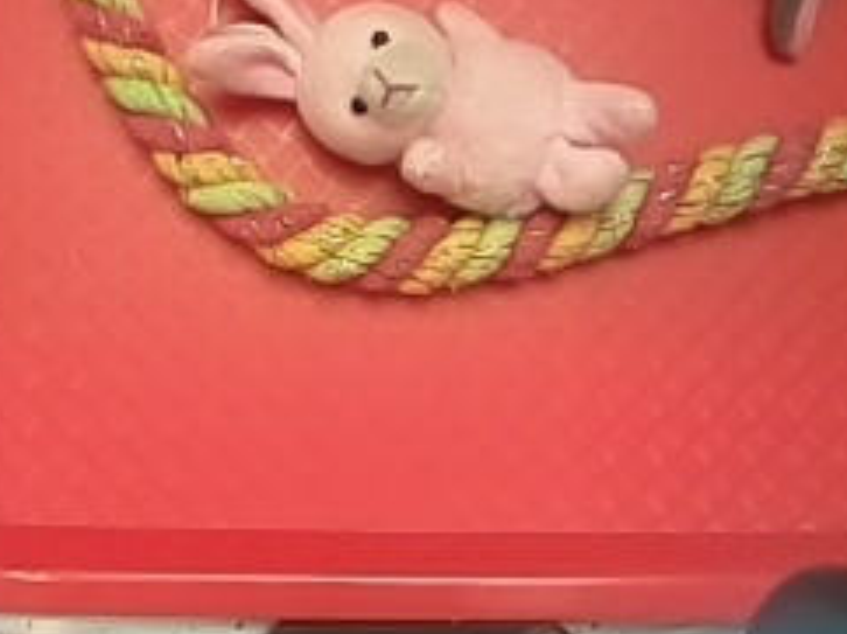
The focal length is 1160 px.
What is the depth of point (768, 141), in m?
0.274
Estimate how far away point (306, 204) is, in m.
0.279
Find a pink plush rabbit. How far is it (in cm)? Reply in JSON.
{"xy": [488, 124], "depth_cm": 26.0}
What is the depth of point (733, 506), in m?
0.280
